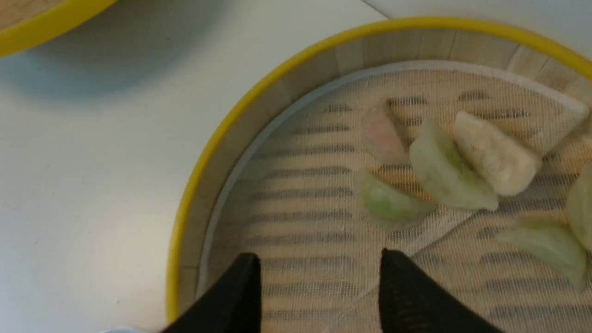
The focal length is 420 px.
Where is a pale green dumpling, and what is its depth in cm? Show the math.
Position in the image: (397, 211)
Edges: (357, 189), (420, 222)
Size in pixels = √((420 - 357)² + (222 - 189)²) = 71 px
Real size ≈ 3.9 cm
Distance from the camera = focal length × real size / size in pixels = 420 × 3.9 / 71 = 23.1 cm
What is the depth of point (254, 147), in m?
0.256
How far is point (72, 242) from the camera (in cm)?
31.8
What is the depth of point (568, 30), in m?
0.232
